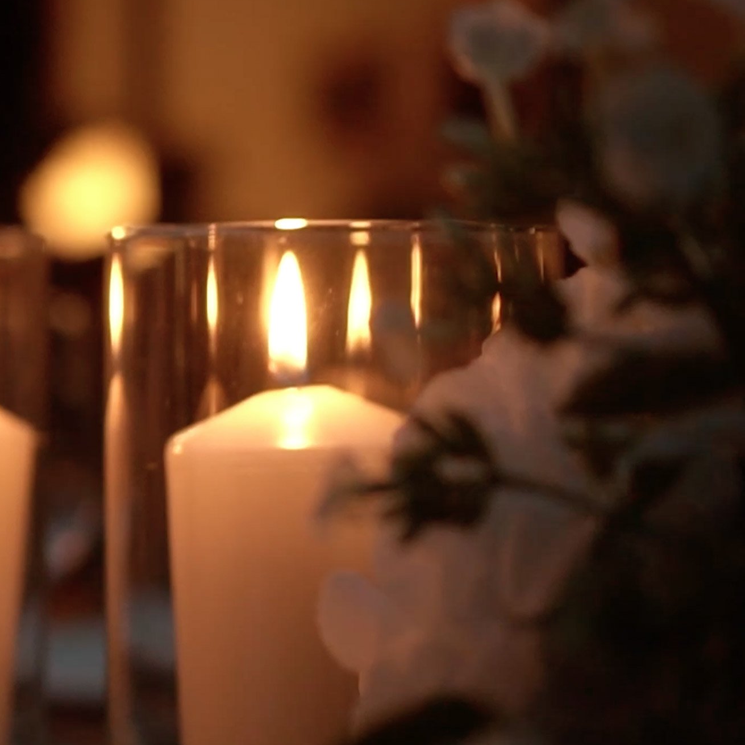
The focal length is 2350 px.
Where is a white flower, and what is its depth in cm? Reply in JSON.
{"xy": [519, 531], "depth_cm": 51.5}
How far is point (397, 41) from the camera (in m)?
0.851
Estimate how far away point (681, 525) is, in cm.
48.7
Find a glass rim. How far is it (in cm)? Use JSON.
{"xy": [318, 228], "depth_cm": 61.0}
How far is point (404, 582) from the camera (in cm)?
53.9
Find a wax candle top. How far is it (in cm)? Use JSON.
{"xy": [292, 424], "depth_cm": 60.8}
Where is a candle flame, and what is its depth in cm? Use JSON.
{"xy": [288, 320], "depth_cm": 61.2}
